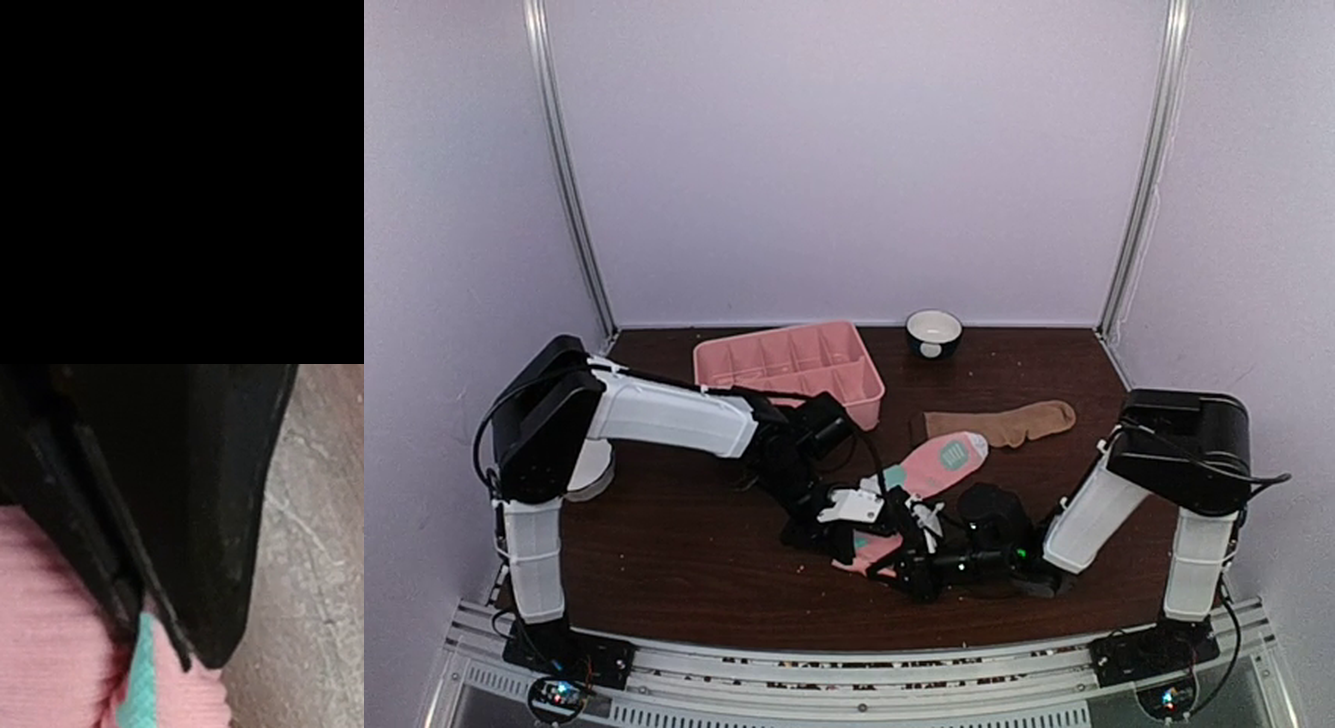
What's the front-to-back distance from the surface at (186, 510) to the surface at (33, 556), relative to the camera? Reply in plain English. Roughly 3.6 cm.
Which has more distance from the camera: the surface at (194, 608) or the surface at (300, 602)? Reply in plain English. It's the surface at (300, 602).
the surface at (346, 564) vs the surface at (97, 660), which is further away
Reply in plain English. Looks like the surface at (346, 564).
